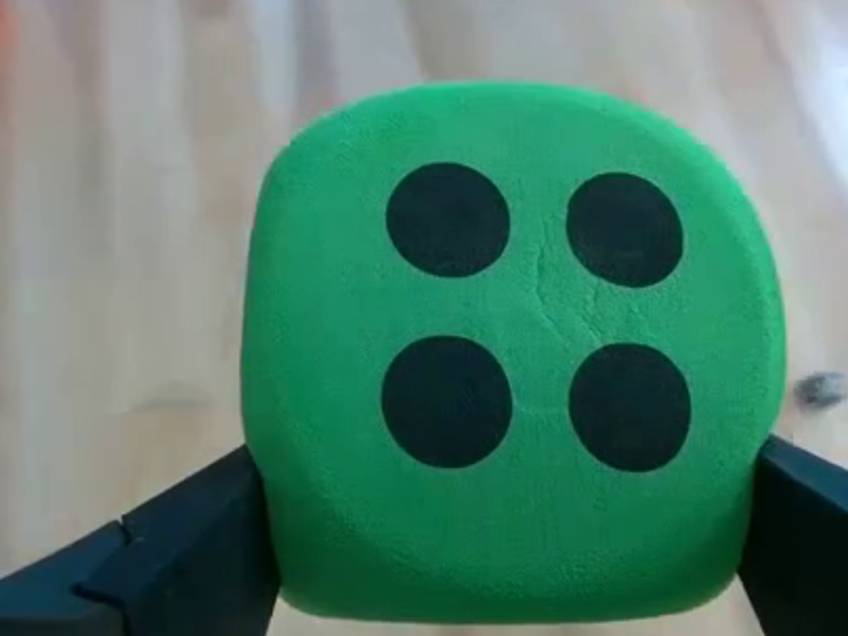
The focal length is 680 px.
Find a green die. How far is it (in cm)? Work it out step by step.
Pixel: (515, 320)
Opposite edges: (244, 351), (781, 351)
Apparent span = 781 - 244 = 537 px
Actual span ~ 7.3 cm
Distance = focal length * actual span / apparent span = 680 * 7.3 / 537 = 9.2 cm
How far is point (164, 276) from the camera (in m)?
0.342
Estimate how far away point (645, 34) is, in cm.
41.9
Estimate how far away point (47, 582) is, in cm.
6.1
